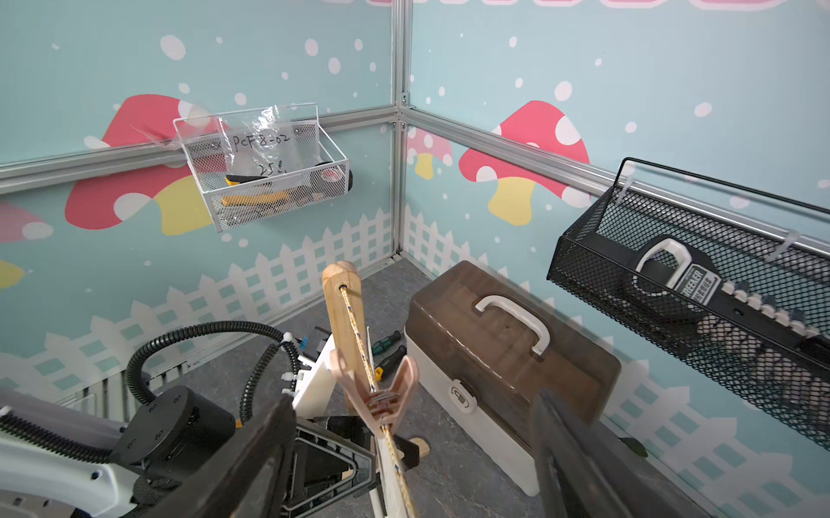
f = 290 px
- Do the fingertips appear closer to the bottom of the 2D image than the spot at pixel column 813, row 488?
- No.
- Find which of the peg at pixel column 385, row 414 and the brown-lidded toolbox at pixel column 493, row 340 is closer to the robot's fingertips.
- The peg.
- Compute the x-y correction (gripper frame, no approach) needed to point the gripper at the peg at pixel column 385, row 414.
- 1.5 cm left; 7.0 cm down.
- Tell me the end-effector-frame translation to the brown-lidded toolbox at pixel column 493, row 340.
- 13.4 cm right; 23.9 cm down; 29.5 cm forward.
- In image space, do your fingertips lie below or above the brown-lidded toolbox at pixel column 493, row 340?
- Below.
